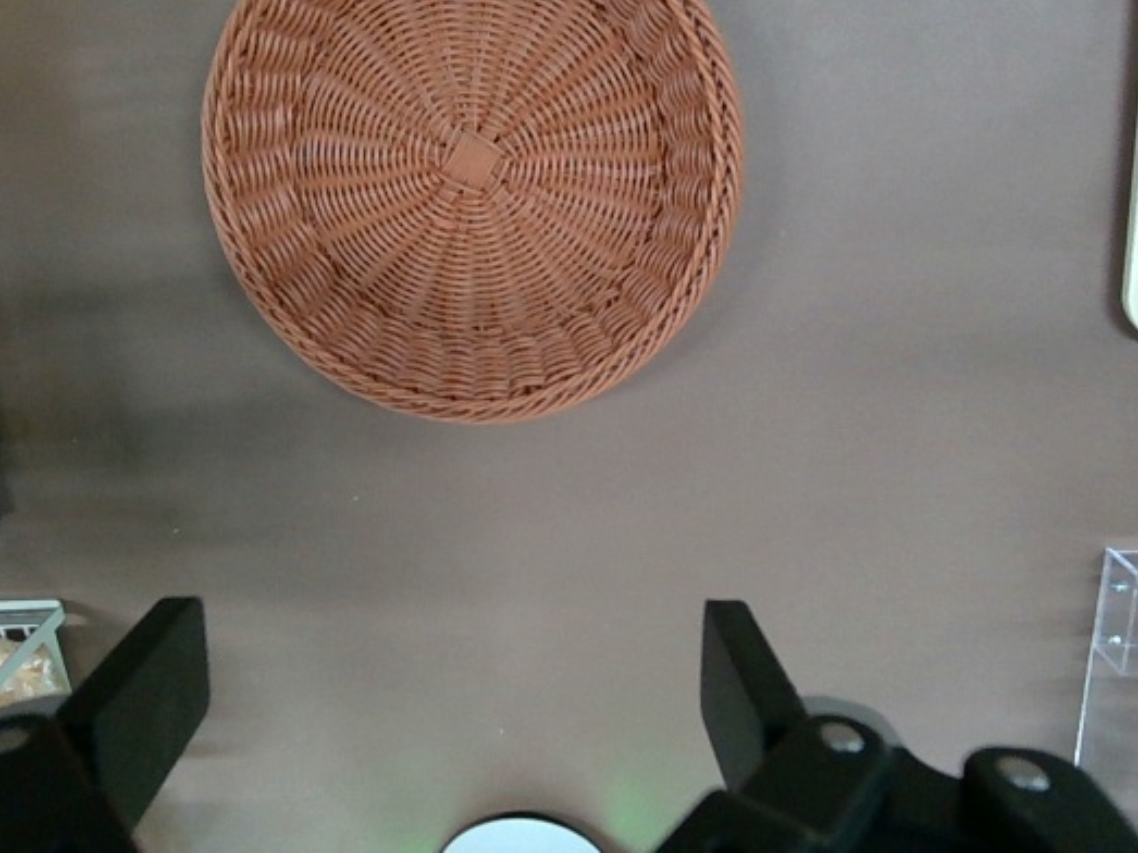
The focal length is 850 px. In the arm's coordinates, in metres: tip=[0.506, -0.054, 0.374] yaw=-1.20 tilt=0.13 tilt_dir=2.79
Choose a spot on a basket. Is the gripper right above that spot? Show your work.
Basket: pixel (471, 112)
Going straight down, the gripper lands at: (550, 274)
Offset right in the picture ≈ -0.045 m
Offset up in the picture ≈ 0.095 m
Picture right, in the arm's axes = (cos(yaw), sin(yaw)) = (cos(-1.20), sin(-1.20)) = (0.362, -0.932)
Picture up, in the arm's axes = (-sin(yaw), cos(yaw)) = (0.932, 0.362)
Move = offset right × picture right + offset up × picture up = -0.045 × (0.362, -0.932) + 0.095 × (0.932, 0.362) = (0.072, 0.076) m
Target = tip + move = (0.506, -0.054) + (0.072, 0.076) = (0.578, 0.022) m
Distance to move = √(0.072² + 0.076²) = 0.105 m
Lined up (within 0.02 m)? 0.105 ≥ 0.02, so no
